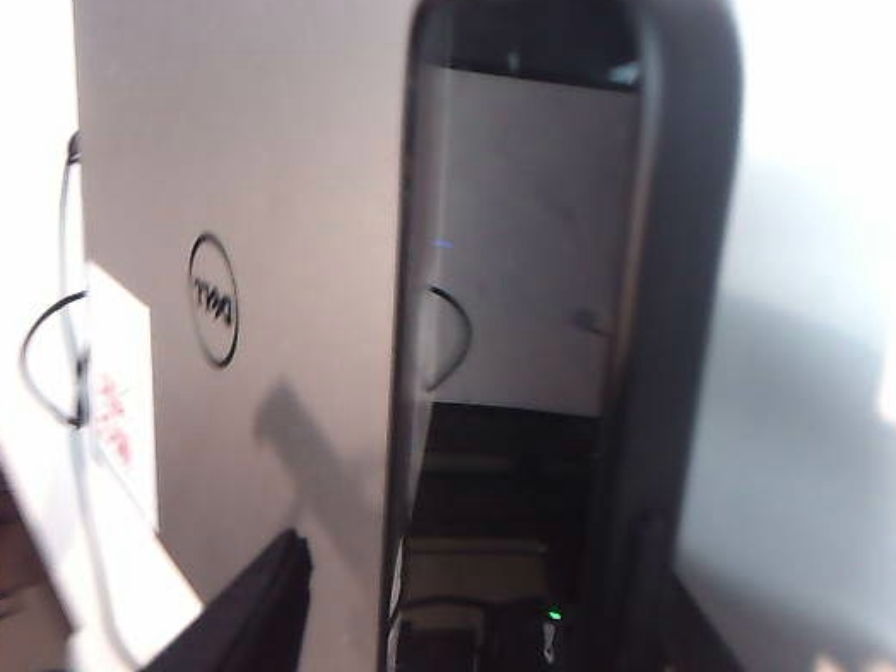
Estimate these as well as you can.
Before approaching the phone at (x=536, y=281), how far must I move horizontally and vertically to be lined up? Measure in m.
right 0.007 metres; up 0.012 metres

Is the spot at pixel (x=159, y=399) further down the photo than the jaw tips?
no

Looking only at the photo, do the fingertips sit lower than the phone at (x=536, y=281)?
yes

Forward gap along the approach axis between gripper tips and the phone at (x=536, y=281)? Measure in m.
0.044 metres

